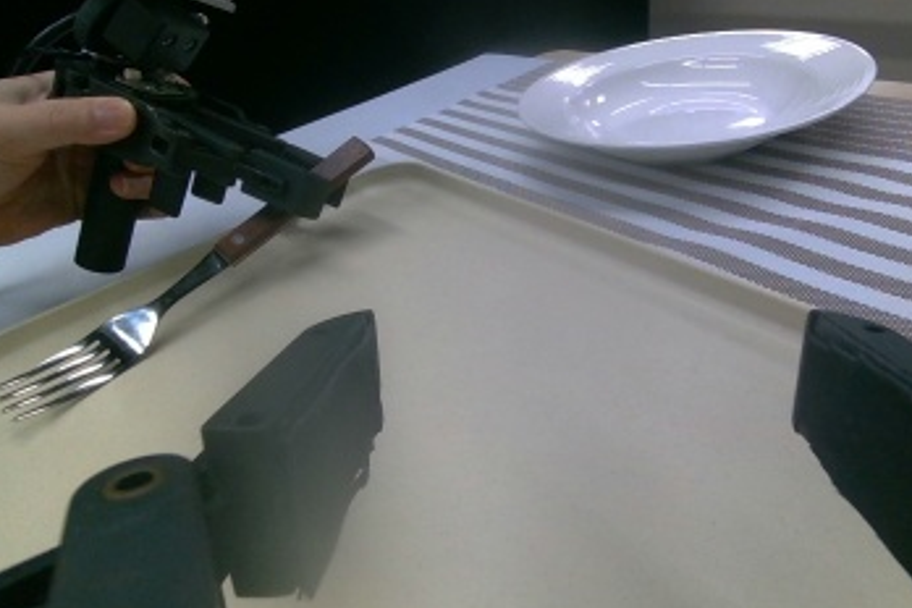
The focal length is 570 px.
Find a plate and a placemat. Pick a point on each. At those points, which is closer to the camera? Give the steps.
Plate: at (669, 100), depth ≈ 40.2 cm
Placemat: at (905, 216), depth ≈ 25.7 cm
Compare the depths: 25.7 < 40.2
Closer: placemat
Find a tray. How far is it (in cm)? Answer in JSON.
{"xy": [601, 486], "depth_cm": 16.9}
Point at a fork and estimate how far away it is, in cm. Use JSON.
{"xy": [85, 365], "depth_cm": 26.1}
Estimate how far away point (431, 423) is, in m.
0.202
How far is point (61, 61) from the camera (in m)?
0.268
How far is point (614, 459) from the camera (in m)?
0.176
